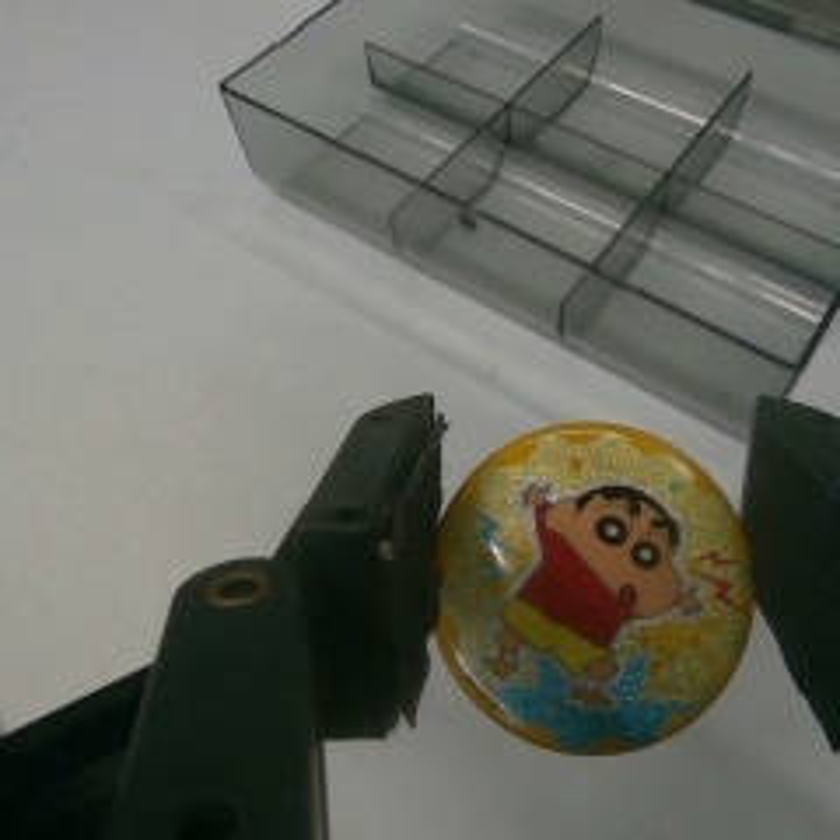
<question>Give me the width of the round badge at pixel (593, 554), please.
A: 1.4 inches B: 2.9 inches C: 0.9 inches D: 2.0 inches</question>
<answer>A</answer>
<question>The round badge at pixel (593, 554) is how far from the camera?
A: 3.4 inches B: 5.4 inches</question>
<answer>A</answer>
